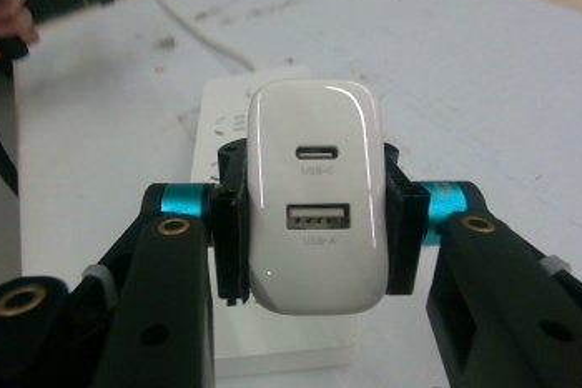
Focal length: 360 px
(1) the white USB charger broader than 7 centimeters
Answer yes or no.
Solution: No
(2) How much does the white USB charger measure along its longest side?
Solution: 6.1 centimeters
